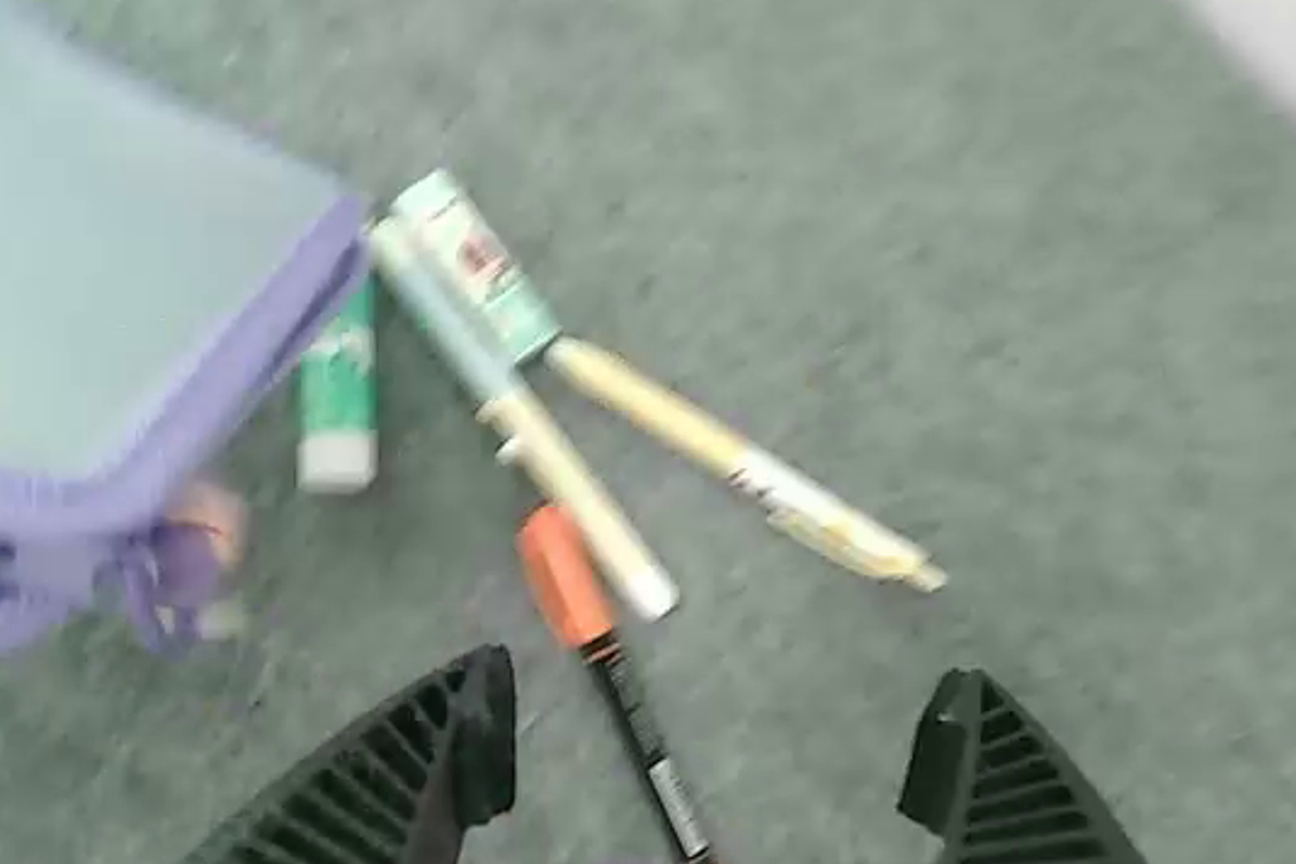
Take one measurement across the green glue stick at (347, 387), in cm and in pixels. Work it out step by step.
Physical size ≈ 2.3 cm
Edges: (294, 387), (377, 387)
Size in the image = 377 − 294 = 83 px
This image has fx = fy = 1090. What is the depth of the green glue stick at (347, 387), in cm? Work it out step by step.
Depth = focal length × physical size / size in the image = 1090 × 2.3 / 83 = 30.2 cm
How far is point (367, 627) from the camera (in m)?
0.313
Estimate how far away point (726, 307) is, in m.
0.349
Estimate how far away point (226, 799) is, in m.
0.299
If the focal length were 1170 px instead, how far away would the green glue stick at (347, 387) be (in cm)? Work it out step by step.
Depth = focal length × physical size / size in the image = 1170 × 2.3 / 83 = 32.4 cm
